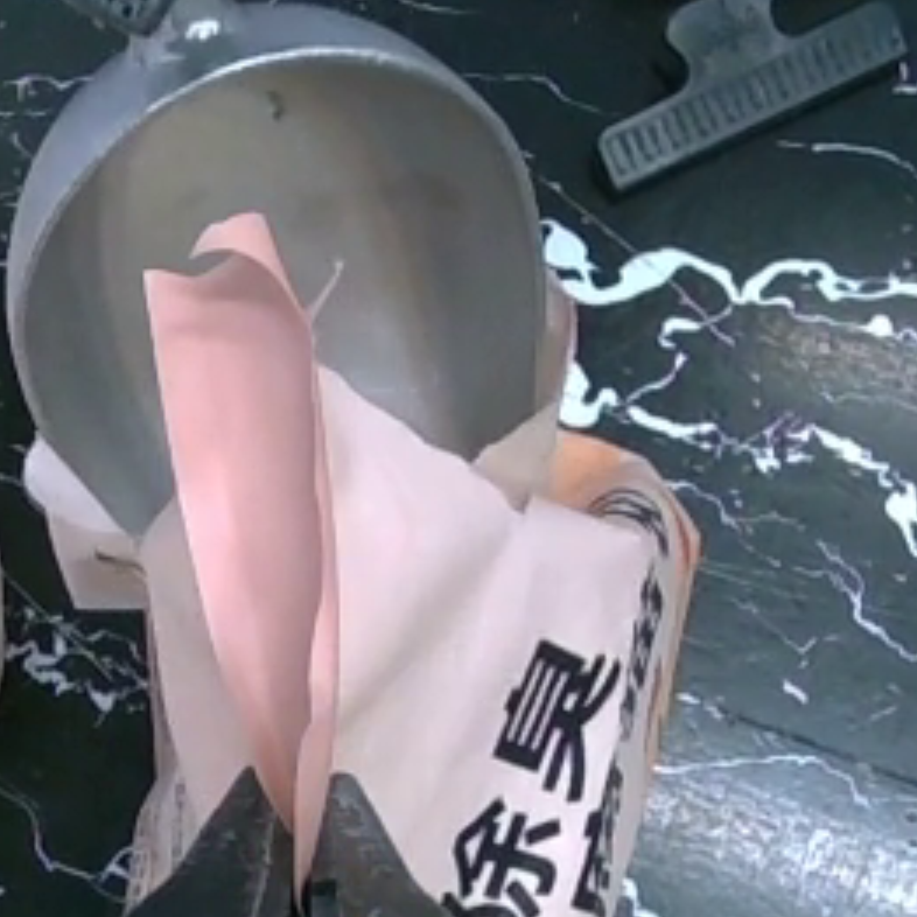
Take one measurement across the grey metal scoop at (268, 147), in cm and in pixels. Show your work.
Actual span ≈ 6.6 cm
Edge pixels: (41, 150), (514, 144)
Apparent span = sqrt((514 - 41)^2 + (150 - 144)^2) = 473 px
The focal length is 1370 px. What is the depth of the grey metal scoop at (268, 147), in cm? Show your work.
Distance from the camera = focal length * actual span / apparent span = 1370 * 6.6 / 473 = 19.1 cm
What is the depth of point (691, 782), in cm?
38.7
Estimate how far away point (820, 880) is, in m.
0.376
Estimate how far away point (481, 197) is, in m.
0.199
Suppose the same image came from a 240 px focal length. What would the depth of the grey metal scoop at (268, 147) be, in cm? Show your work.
Distance from the camera = focal length * actual span / apparent span = 240 * 6.6 / 473 = 3.3 cm
